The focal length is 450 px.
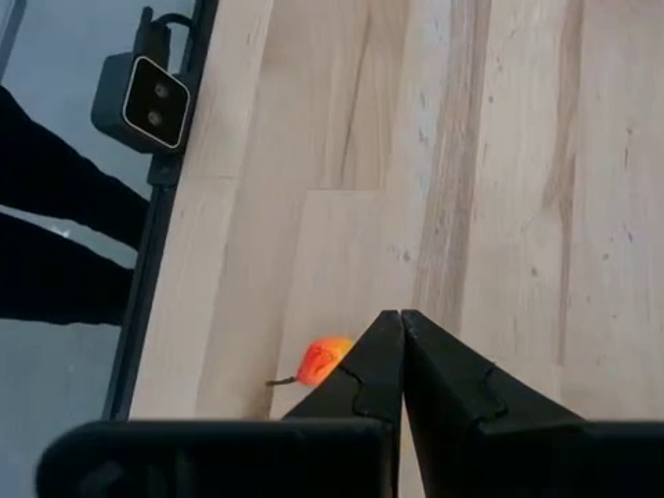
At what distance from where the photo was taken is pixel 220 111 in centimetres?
29.6

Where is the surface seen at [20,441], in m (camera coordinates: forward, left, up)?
(1.185, 0.809, -0.501)

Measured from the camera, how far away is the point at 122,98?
0.827ft

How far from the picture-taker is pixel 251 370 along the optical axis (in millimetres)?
250

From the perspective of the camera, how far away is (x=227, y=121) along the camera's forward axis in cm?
29.2

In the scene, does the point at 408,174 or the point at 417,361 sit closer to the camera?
the point at 417,361

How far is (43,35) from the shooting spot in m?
1.713

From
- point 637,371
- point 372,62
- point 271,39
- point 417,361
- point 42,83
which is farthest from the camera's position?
point 42,83

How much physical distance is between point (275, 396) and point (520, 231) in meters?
0.154

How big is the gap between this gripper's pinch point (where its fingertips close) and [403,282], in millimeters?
124

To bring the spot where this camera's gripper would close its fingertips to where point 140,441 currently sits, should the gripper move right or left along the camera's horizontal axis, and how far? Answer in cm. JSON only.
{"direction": "left", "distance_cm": 3.0}

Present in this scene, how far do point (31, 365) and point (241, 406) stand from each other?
1.247 meters

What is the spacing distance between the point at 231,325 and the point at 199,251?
52 mm

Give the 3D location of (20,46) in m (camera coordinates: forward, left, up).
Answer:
(1.742, 1.181, 0.768)

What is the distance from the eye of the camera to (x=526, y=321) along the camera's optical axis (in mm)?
207

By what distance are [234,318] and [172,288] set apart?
0.049 meters

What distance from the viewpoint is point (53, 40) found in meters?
1.685

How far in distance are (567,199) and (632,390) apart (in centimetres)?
9.1

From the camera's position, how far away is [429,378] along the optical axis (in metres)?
0.074

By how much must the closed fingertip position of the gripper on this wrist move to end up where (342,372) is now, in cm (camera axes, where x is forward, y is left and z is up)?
(-3.7, 1.4, -0.1)

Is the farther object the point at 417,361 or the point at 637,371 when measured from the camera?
the point at 637,371

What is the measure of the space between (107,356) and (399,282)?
1.113 m

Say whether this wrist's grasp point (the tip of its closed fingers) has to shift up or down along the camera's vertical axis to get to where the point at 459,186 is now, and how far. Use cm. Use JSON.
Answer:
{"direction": "up", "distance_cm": 5.2}

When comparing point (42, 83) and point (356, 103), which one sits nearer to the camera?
point (356, 103)

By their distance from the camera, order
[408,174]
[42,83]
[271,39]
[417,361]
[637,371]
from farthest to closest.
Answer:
[42,83]
[271,39]
[408,174]
[637,371]
[417,361]

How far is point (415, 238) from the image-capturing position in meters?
0.234

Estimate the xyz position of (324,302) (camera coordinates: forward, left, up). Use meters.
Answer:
(0.244, 0.004, -0.029)
